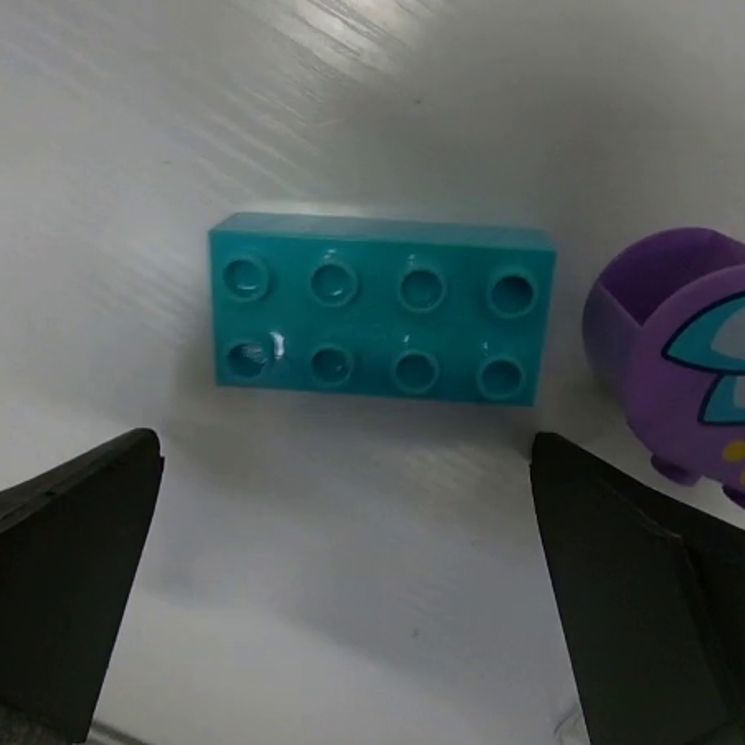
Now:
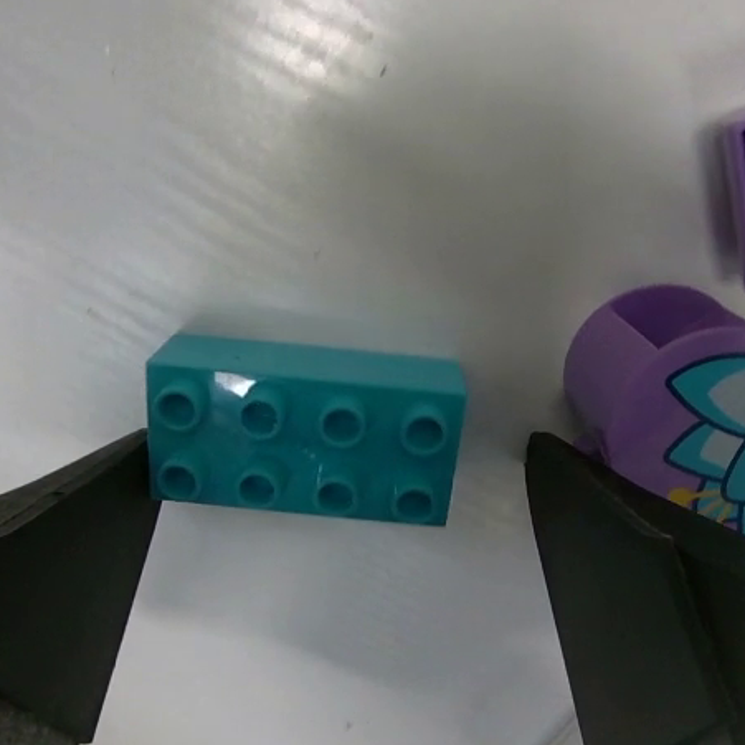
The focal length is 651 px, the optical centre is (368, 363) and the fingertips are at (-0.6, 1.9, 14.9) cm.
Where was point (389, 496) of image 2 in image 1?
[473, 368]
